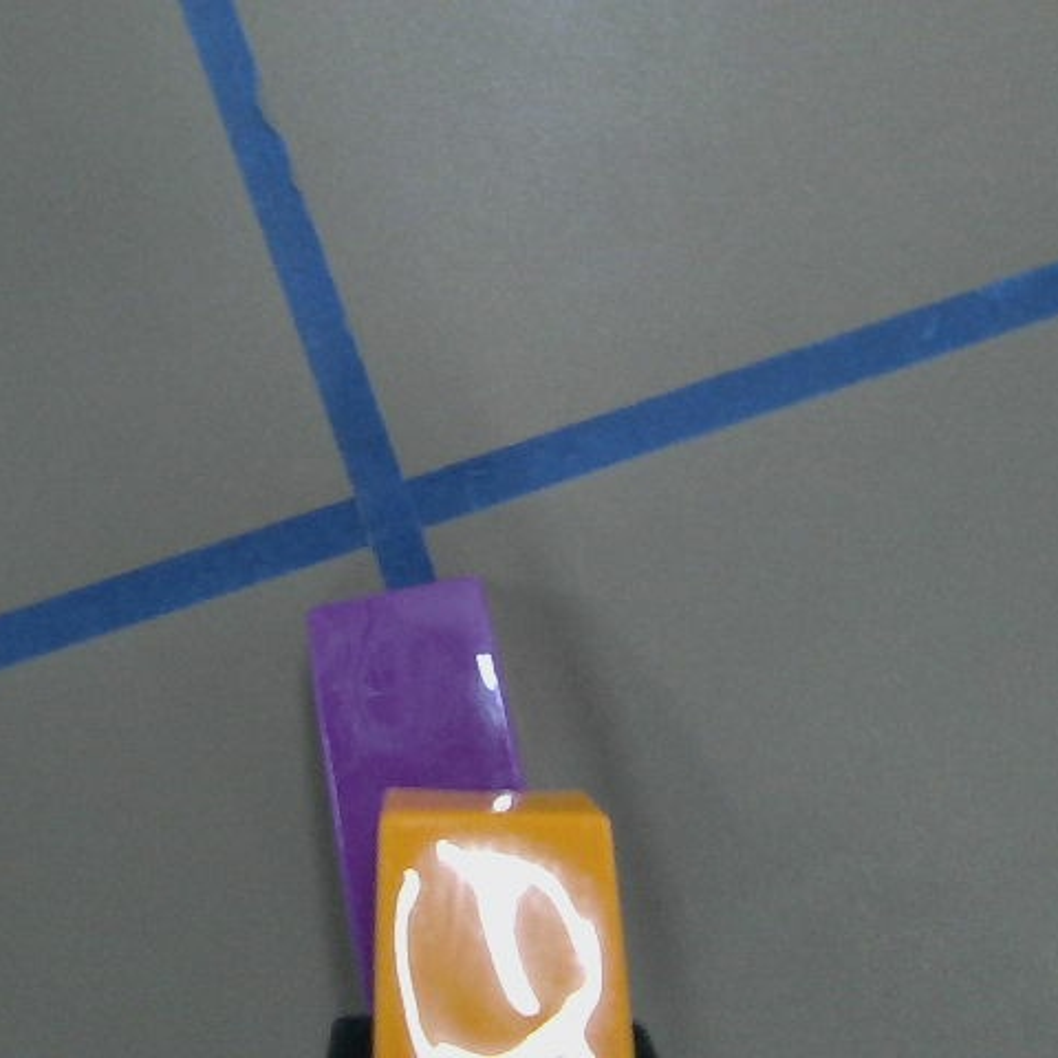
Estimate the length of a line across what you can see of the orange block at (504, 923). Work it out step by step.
Actual size ≈ 3.2 cm
Endpoints: (378, 923), (620, 923)
Size in the image = 620 − 378 = 242 px
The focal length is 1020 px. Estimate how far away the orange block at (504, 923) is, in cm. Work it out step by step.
Depth = focal length × actual size / size in the image = 1020 × 3.2 / 242 = 13.5 cm
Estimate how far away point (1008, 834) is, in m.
0.19
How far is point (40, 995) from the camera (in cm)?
19.3
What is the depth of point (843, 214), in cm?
19.6
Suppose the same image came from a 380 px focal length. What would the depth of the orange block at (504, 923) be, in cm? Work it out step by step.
Depth = focal length × actual size / size in the image = 380 × 3.2 / 242 = 5.0 cm
